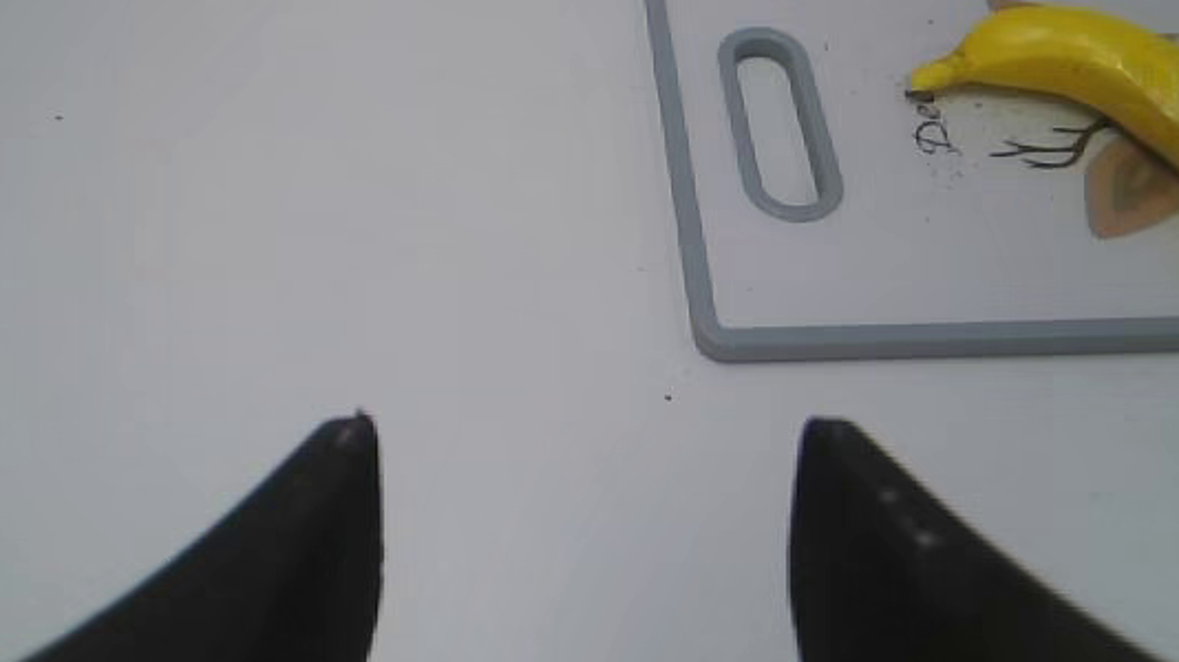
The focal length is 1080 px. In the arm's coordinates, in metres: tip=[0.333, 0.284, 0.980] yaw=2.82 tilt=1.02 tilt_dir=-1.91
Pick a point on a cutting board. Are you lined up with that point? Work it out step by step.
Cutting board: at (859, 221)
Going straight down, the gripper lands: below the picture
Error right in the picture ≈ 0.120 m
Error up in the picture ≈ 0.212 m
Picture right, in the arm's axes = (cos(yaw), sin(yaw)) = (cos(2.82), sin(2.82)) = (-0.949, 0.316)
Picture up, in the arm's axes = (-sin(yaw), cos(yaw)) = (-0.316, -0.949)
Move = error right × picture right + error up × picture up = 0.120 × (-0.949, 0.316) + 0.212 × (-0.316, -0.949) = (-0.181, -0.163) m
Target = tip + move = (0.333, 0.284) + (-0.181, -0.163) = (0.152, 0.121) m
Length of the move = √((-0.181)² + (-0.163)²) = 0.244 m
Lined up (within 0.02 m)? 0.244 ≥ 0.02, so no
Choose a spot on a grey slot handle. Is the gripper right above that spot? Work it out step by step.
Grey slot handle: at (742, 45)
Going straight down, the gripper lands: below the picture
Error right in the picture ≈ 0.084 m
Error up in the picture ≈ 0.315 m
Picture right, in the arm's axes = (cos(yaw), sin(yaw)) = (cos(2.82), sin(2.82)) = (-0.949, 0.316)
Picture up, in the arm's axes = (-sin(yaw), cos(yaw)) = (-0.316, -0.949)
Move = error right × picture right + error up × picture up = 0.084 × (-0.949, 0.316) + 0.315 × (-0.316, -0.949) = (-0.179, -0.272) m
Target = tip + move = (0.333, 0.284) + (-0.179, -0.272) = (0.154, 0.012) m
Length of the move = √((-0.179)² + (-0.272)²) = 0.326 m
Lined up (within 0.02 m)? 0.326 ≥ 0.02, so no
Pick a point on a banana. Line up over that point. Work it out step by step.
Banana: at (1085, 56)
Going straight down, the gripper lands: below the picture
Error right in the picture ≈ 0.216 m
Error up in the picture ≈ 0.281 m
Picture right, in the arm's axes = (cos(yaw), sin(yaw)) = (cos(2.82), sin(2.82)) = (-0.949, 0.316)
Picture up, in the arm's axes = (-sin(yaw), cos(yaw)) = (-0.316, -0.949)
Move = error right × picture right + error up × picture up = 0.216 × (-0.949, 0.316) + 0.281 × (-0.316, -0.949) = (-0.294, -0.198) m
Target = tip + move = (0.333, 0.284) + (-0.294, -0.198) = (0.039, 0.086) m
Length of the move = √((-0.294)² + (-0.198)²) = 0.354 m
Lined up to begin with (within 0.02 m)? 0.354 ≥ 0.02, so no
